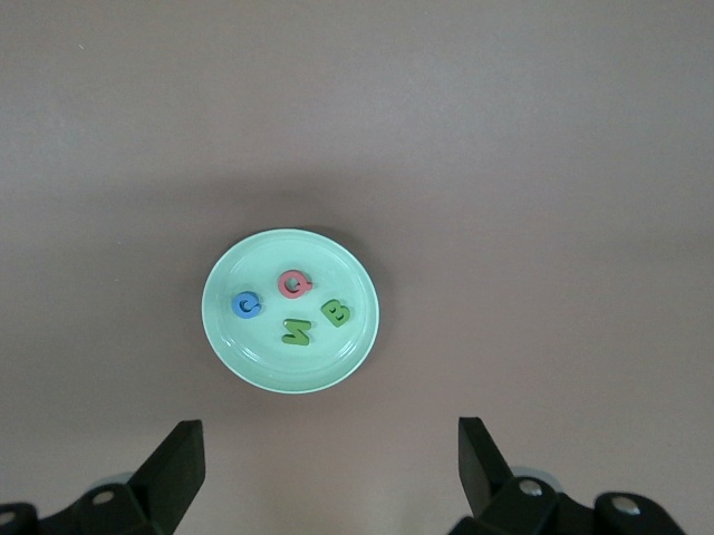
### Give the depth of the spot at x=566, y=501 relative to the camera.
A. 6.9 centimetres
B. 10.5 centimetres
B

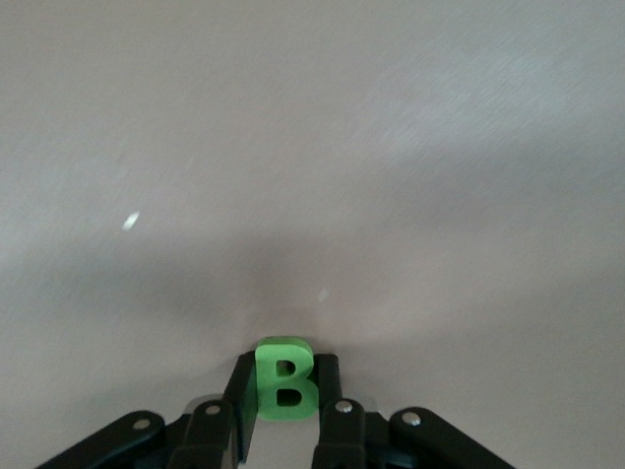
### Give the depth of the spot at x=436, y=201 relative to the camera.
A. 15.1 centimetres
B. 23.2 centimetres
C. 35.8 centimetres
A

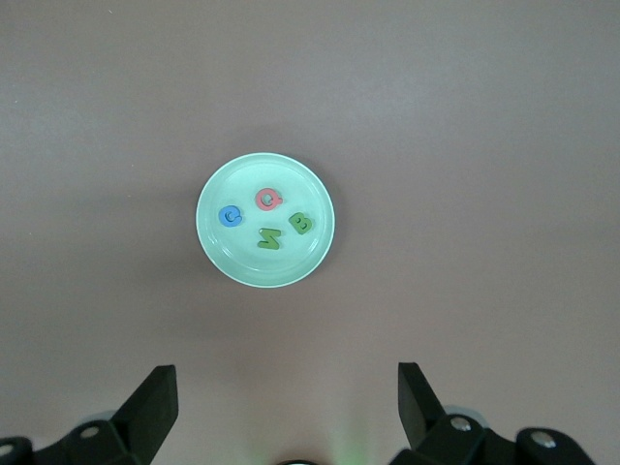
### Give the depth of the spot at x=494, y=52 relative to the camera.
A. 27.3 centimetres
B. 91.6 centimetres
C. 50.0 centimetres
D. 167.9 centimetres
C

